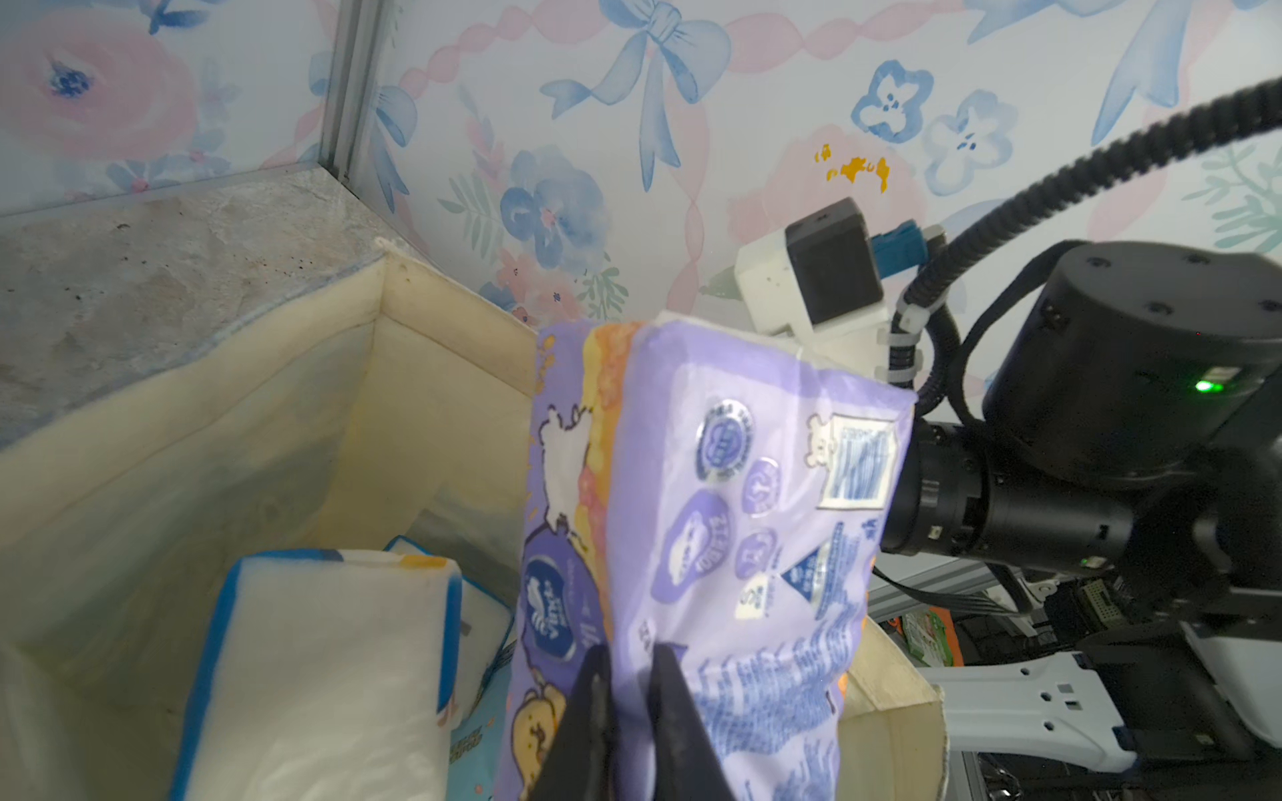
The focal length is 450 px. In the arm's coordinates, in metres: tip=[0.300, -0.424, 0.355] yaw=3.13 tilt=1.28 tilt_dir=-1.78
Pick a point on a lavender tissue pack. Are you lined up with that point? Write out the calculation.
Lavender tissue pack: at (714, 457)
Where the gripper would land if it went straight down: (632, 661)
Offset right in the picture ≈ -0.006 m, after correcting for the viewing angle (in raw pixels, the point is right of the landing spot)
Offset up in the picture ≈ 0.024 m
Picture right, in the arm's axes = (cos(yaw), sin(yaw)) = (cos(3.13), sin(3.13)) = (-1.000, 0.012)
Picture up, in the arm's axes = (-sin(yaw), cos(yaw)) = (-0.012, -1.000)
Move = offset right × picture right + offset up × picture up = -0.006 × (-1.000, 0.012) + 0.024 × (-0.012, -1.000) = (0.006, -0.024) m
New position = tip + move = (0.300, -0.424) + (0.006, -0.024) = (0.306, -0.448) m
Length of the move = √(0.006² + (-0.024)²) = 0.025 m
Lined up (within 0.02 m)? 0.025 ≥ 0.02, so no
